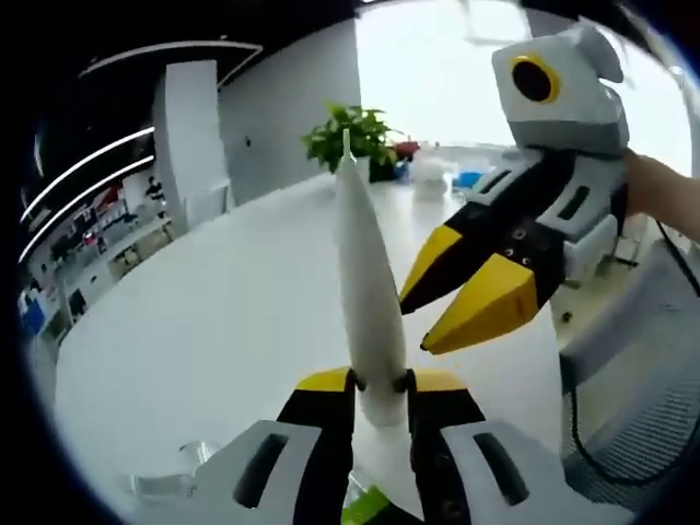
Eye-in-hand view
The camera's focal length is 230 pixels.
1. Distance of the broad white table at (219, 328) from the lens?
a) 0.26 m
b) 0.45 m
a
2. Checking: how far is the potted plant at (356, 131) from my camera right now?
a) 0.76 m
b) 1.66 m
a
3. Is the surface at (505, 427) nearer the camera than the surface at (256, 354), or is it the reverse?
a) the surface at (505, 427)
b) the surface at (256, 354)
a
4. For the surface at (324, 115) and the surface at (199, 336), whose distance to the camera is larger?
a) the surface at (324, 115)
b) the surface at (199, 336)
a
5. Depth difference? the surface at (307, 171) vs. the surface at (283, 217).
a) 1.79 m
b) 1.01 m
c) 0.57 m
a
